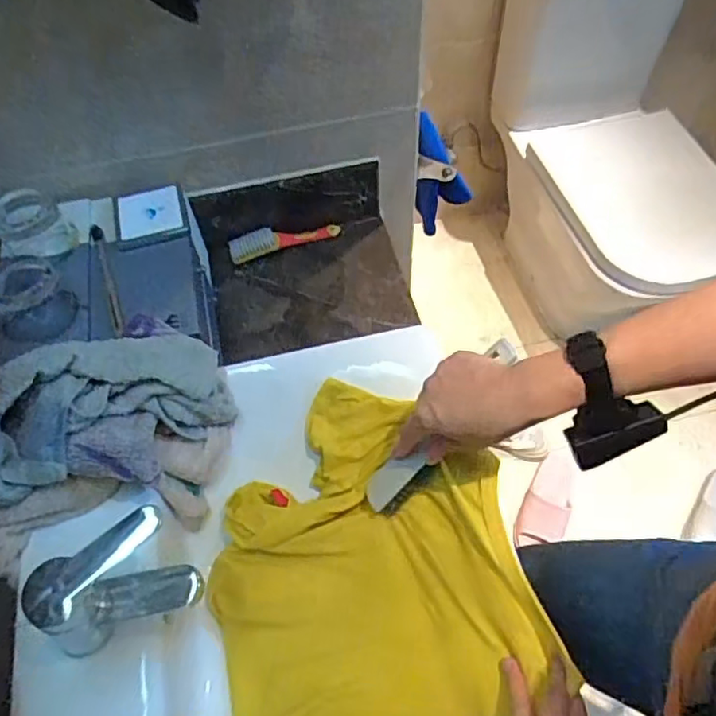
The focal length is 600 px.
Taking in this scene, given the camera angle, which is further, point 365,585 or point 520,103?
point 520,103

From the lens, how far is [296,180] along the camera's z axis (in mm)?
831

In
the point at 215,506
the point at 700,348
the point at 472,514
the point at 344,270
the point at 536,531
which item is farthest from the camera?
the point at 536,531

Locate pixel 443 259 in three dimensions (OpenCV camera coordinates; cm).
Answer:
(22.9, -26.3, 160.9)

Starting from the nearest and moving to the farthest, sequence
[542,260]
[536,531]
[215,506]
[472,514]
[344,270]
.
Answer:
1. [472,514]
2. [215,506]
3. [344,270]
4. [536,531]
5. [542,260]

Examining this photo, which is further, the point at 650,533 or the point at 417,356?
the point at 650,533

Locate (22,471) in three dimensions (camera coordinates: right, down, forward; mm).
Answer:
(-285, 96, 511)

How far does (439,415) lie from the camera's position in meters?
0.493

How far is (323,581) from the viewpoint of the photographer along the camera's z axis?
0.572 meters

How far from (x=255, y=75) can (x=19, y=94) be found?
0.877ft

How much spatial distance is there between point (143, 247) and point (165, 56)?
8.29 inches

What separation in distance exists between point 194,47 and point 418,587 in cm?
59.7

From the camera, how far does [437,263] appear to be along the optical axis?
1.607 meters

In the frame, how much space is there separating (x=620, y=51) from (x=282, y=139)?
34.78 inches

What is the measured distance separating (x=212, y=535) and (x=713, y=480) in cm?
109.9

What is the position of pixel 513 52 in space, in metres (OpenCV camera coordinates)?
(0.310, -0.610, 1.198)

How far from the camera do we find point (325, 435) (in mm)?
621

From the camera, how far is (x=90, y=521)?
54.4cm

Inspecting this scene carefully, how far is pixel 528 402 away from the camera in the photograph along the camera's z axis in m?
0.452

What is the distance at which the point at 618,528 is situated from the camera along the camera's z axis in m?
1.261

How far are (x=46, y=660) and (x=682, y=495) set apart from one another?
1.212 meters

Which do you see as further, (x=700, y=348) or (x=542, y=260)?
(x=542, y=260)

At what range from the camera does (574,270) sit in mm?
1375
